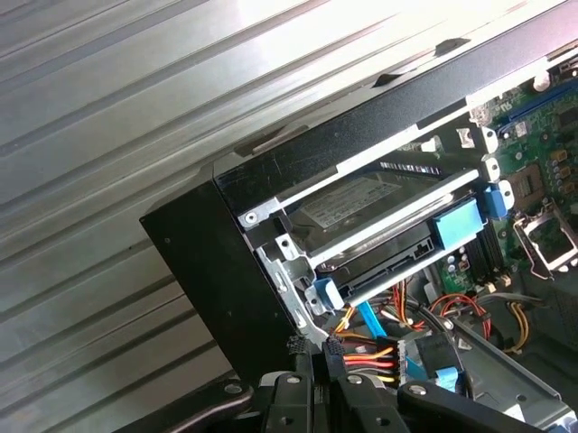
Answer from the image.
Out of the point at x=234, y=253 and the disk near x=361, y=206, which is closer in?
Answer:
The point at x=234, y=253.
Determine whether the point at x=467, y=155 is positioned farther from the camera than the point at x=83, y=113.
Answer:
Nope.
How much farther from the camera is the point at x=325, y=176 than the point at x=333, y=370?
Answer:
47 mm.
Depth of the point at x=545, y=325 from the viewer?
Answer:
417 mm.
